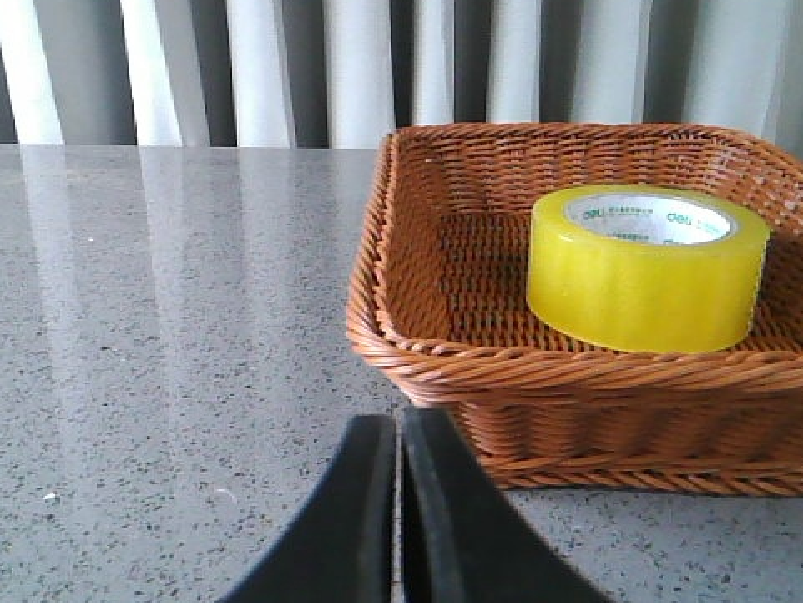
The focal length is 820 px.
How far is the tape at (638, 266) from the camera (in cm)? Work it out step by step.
Physical size ≈ 10.4 cm
Edges: (529, 256), (758, 281)
Apparent size = √((758 − 529)² + (281 − 256)²) = 230 px
Depth = focal length × physical size ÷ apparent size = 820 × 10.4 ÷ 230 = 37.1 cm
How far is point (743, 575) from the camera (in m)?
0.26
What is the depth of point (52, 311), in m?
0.45
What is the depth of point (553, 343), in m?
0.39
